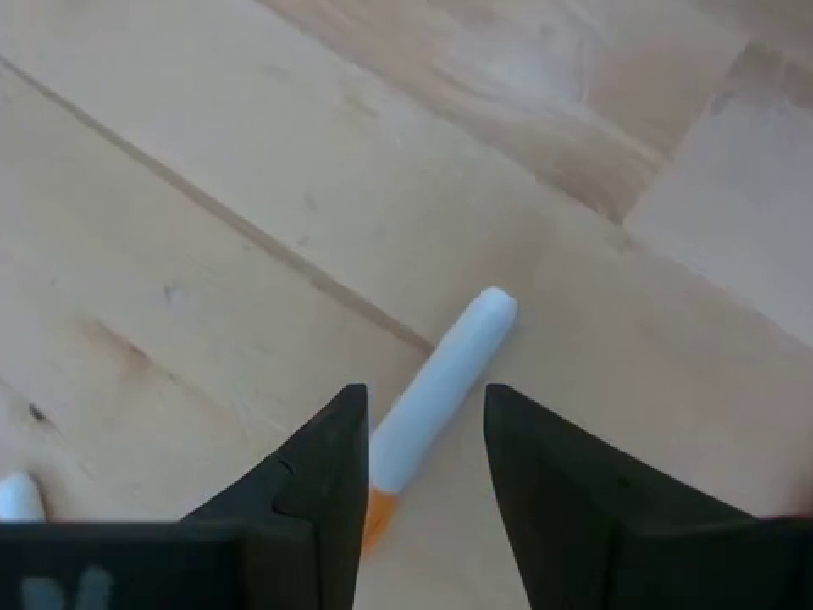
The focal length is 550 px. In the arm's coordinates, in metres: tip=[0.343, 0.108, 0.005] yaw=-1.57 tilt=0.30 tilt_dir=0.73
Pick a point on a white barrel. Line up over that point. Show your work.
White barrel: at (403, 434)
Where the gripper would land: (432, 388)
Offset right in the picture ≈ -0.006 m
Offset up in the picture ≈ -0.010 m
Picture right, in the arm's axes = (cos(yaw), sin(yaw)) = (cos(-1.57), sin(-1.57)) = (0.001, -1.000)
Picture up, in the arm's axes = (-sin(yaw), cos(yaw)) = (1.000, 0.001)
Move = offset right × picture right + offset up × picture up = -0.006 × (0.001, -1.000) + (-0.010) × (1.000, 0.001) = (-0.010, 0.006) m
New position = tip + move = (0.343, 0.108) + (-0.010, 0.006) = (0.333, 0.114) m
Distance to move = √((-0.010)² + 0.006²) = 0.012 m
Already lined up (within 0.02 m)? 0.012 < 0.02, so yes
